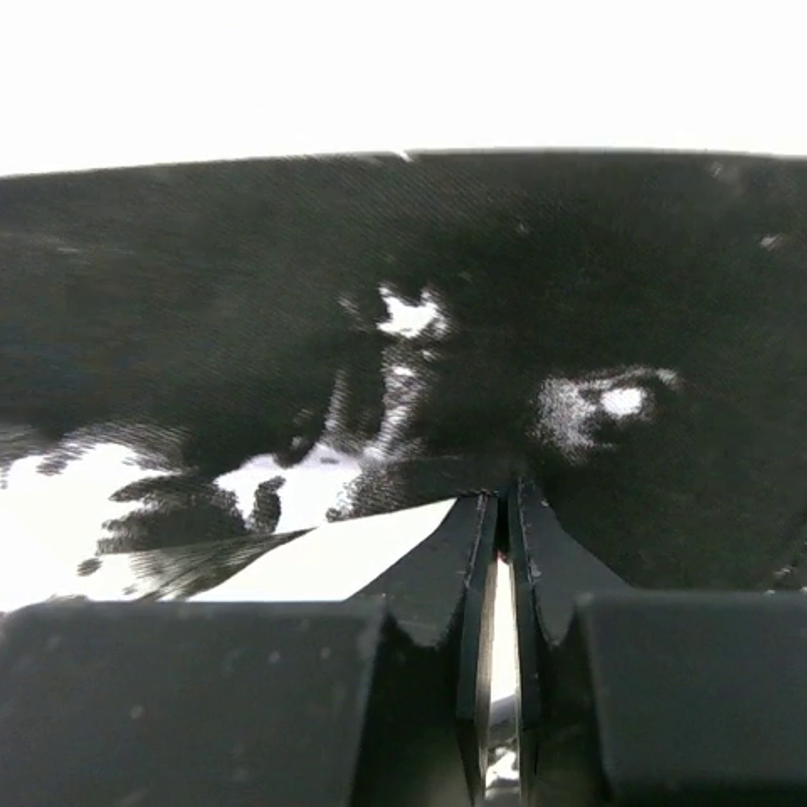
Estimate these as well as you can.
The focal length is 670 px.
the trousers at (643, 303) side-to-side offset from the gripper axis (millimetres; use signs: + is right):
+31
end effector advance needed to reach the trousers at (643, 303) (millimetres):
30
